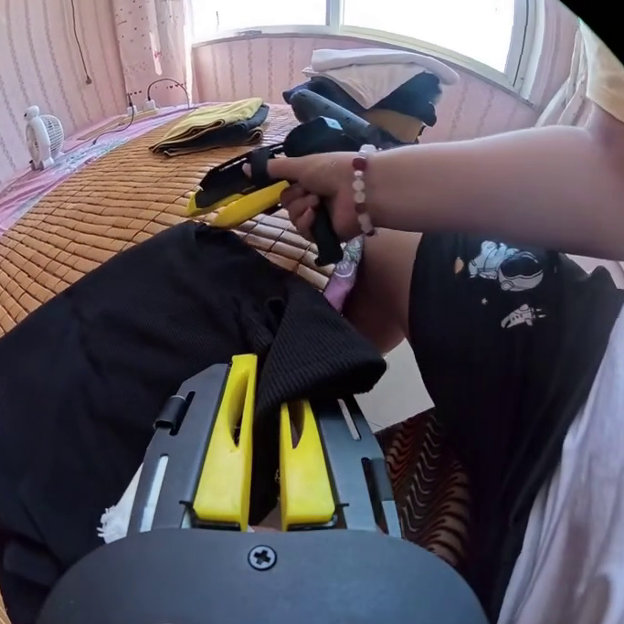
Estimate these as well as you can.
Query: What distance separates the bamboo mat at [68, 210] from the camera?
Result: It's roughly 35.4 cm from the lens.
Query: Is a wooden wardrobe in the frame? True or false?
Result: False.
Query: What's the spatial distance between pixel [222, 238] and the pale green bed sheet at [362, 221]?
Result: I can't spot any pale green bed sheet.
